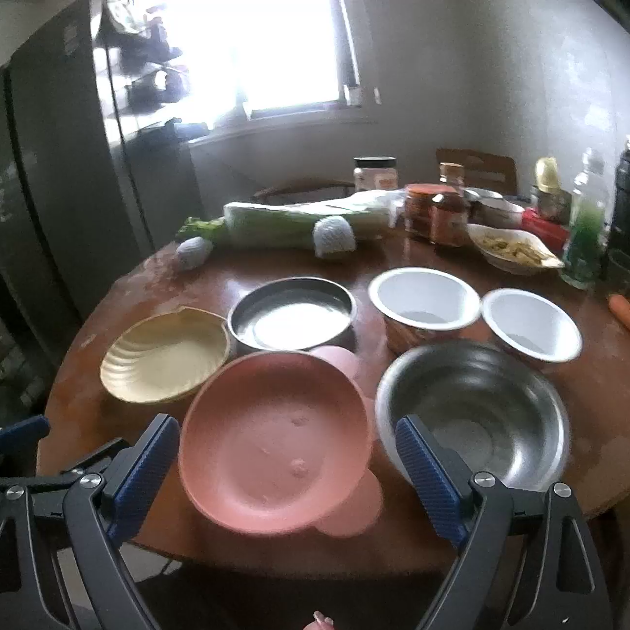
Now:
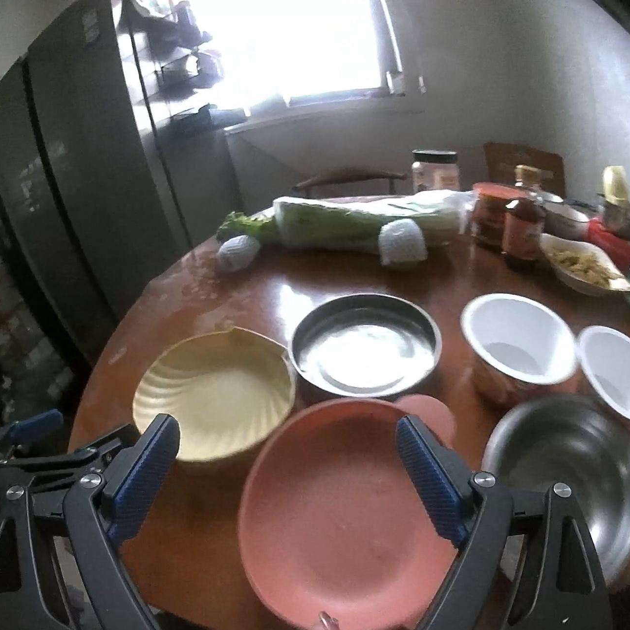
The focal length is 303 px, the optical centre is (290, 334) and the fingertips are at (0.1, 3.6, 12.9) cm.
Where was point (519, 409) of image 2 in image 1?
[416, 350]
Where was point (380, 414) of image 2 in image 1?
[298, 361]
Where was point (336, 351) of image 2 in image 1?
[269, 322]
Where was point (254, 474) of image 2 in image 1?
[191, 411]
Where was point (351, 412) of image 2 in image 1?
[273, 361]
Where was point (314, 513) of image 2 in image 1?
[242, 442]
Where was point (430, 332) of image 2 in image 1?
[348, 302]
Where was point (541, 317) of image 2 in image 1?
[447, 283]
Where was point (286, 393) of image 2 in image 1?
[223, 352]
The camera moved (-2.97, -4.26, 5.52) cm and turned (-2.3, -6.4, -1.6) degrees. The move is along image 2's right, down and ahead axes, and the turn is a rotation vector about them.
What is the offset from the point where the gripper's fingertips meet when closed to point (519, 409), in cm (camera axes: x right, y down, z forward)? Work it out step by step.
In image 1: (416, 350)
Lens distortion: too large to triangulate
Estimated depth ≈ 15.2 cm
Right of the camera ≈ 15.0 cm
Down from the camera ≈ 4.9 cm
From the fingertips = (right, down, depth) − fingertips = (15.0, 4.9, 15.2) − (0.1, 3.6, 12.9) = (14.9, 1.3, 2.3) cm
If I closed now, would that point be between the fingertips? no
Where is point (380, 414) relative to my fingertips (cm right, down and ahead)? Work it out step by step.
In image 1: (298, 361)
Lens distortion: too large to triangulate
Estimated depth ≈ 20.0 cm
Right of the camera ≈ 6.3 cm
Down from the camera ≈ 5.6 cm
From the fingertips = (right, down, depth) − fingertips = (6.3, 5.6, 20.0) − (0.1, 3.6, 12.9) = (6.2, 2.0, 7.1) cm
If I closed now, would that point be between the fingertips? no
